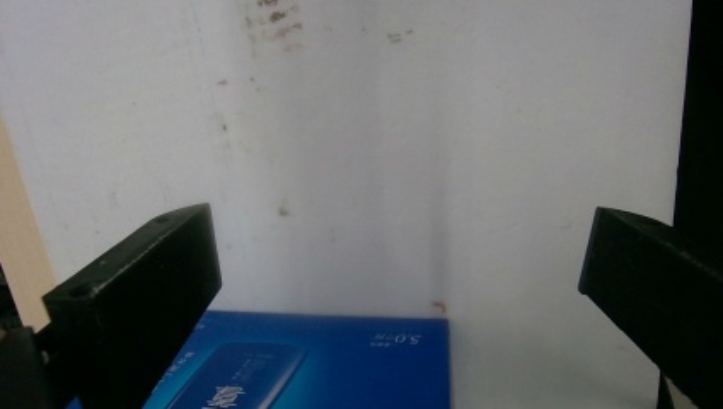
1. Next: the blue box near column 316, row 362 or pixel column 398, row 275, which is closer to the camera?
Looks like the blue box near column 316, row 362.
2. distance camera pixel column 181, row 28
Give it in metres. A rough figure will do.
It's about 0.26 metres away.
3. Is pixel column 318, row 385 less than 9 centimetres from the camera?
no
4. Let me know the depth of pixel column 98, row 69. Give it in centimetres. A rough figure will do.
Looks like 28 centimetres.
